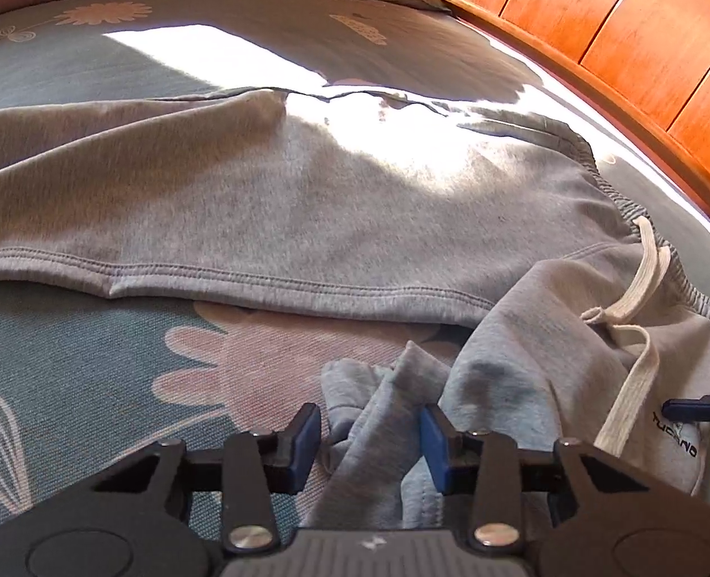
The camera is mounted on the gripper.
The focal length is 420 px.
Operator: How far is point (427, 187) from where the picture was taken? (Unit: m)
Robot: About 0.311 m.
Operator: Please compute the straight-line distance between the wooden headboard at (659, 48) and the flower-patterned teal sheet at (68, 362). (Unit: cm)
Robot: About 106.5 cm.
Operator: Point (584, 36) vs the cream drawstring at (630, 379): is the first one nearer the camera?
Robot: No.
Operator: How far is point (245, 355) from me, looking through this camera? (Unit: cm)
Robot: About 18.4 cm.
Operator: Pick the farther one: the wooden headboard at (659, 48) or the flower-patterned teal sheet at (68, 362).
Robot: The wooden headboard.
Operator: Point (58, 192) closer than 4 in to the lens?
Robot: No.
